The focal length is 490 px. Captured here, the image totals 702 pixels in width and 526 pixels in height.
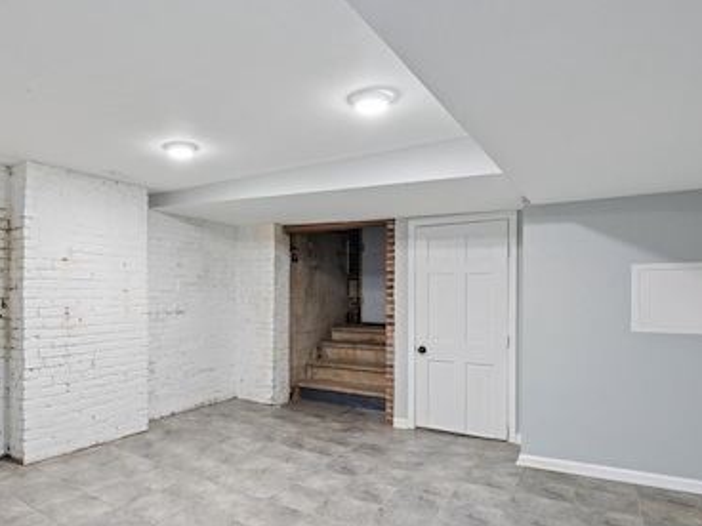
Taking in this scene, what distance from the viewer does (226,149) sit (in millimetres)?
3543

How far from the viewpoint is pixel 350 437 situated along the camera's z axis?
15.6 ft

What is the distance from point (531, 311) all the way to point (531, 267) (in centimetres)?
36

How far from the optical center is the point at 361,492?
341 centimetres

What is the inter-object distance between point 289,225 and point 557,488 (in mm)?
4019

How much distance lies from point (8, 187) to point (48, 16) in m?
2.64

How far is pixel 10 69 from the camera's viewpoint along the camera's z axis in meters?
2.15

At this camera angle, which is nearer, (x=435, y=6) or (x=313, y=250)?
(x=435, y=6)

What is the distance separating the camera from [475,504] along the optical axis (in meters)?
3.36

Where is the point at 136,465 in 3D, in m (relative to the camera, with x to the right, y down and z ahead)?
(-1.74, 1.64, 3.61)

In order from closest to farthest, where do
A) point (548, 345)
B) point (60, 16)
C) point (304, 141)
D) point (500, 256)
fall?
point (60, 16) < point (304, 141) < point (548, 345) < point (500, 256)

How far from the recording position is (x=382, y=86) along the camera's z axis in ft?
8.46

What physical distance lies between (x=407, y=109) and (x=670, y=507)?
3088 mm

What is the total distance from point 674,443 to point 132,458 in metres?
4.11

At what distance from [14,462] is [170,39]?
3.56 metres

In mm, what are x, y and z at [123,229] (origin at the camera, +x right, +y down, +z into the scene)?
(-2207, -318, 4436)

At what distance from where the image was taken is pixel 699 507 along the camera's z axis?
352 cm

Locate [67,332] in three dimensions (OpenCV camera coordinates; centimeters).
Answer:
(-246, 60, 385)

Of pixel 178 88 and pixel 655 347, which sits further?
pixel 655 347

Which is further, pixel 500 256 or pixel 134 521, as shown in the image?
pixel 500 256

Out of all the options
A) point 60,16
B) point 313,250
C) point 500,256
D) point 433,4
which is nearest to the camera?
point 433,4

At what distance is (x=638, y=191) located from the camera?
3.88 m

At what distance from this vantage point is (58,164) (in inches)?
149
